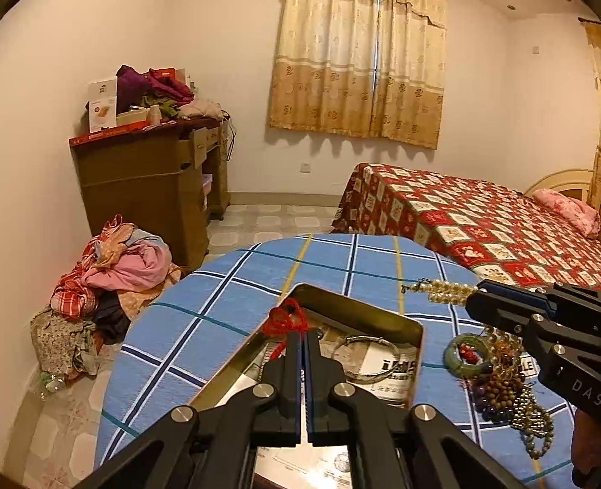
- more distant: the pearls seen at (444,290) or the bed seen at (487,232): the bed
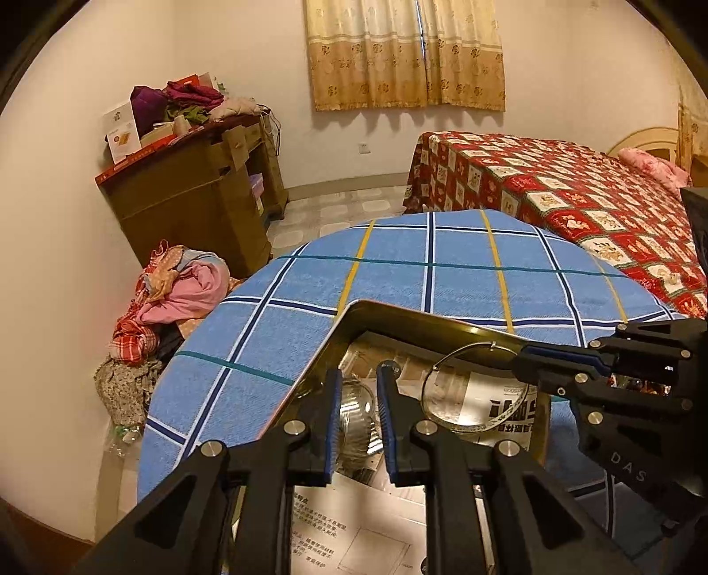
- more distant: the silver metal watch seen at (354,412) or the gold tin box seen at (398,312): the gold tin box
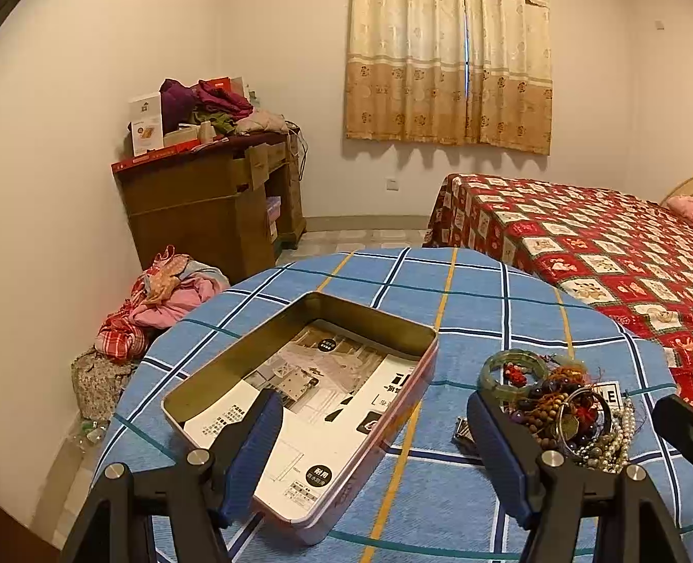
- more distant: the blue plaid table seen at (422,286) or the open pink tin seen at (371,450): the blue plaid table
